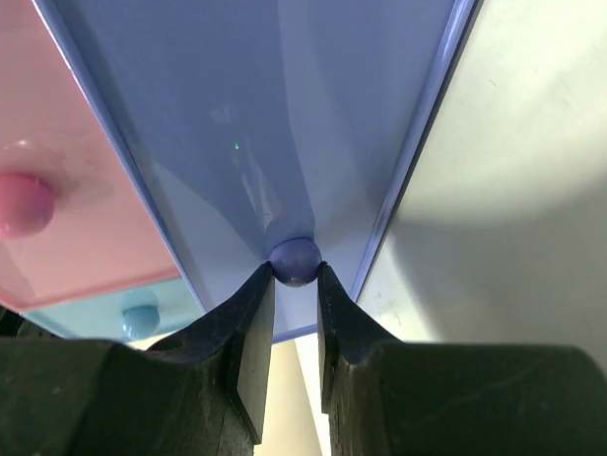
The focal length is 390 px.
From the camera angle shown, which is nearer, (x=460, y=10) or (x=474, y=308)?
(x=460, y=10)

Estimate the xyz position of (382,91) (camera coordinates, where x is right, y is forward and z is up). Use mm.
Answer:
(20, 95, 34)

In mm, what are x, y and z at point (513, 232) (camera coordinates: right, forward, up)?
(45, 82, -1)

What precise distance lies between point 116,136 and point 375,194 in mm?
80

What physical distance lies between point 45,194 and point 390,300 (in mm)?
134

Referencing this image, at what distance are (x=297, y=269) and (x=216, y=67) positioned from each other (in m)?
0.075

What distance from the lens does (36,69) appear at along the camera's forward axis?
96 millimetres

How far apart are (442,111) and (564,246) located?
4.6 cm

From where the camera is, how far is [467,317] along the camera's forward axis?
0.353 ft

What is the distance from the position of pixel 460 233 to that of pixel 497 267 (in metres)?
0.016

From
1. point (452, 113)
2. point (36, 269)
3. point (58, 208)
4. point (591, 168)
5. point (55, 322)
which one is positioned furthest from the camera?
point (55, 322)

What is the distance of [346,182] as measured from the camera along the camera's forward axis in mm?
121

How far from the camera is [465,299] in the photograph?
0.107 m

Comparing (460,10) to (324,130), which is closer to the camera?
(460,10)

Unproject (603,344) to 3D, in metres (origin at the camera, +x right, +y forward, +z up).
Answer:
(0.052, 0.066, -0.020)

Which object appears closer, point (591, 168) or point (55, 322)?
point (591, 168)

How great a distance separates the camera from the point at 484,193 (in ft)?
0.295

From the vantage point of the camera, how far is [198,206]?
0.376 ft

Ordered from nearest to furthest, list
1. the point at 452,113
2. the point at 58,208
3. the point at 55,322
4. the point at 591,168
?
the point at 591,168
the point at 452,113
the point at 58,208
the point at 55,322

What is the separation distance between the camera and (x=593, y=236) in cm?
6.3

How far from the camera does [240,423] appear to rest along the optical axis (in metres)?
0.058

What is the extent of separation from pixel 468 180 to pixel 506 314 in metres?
0.033

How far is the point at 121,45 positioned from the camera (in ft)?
0.242
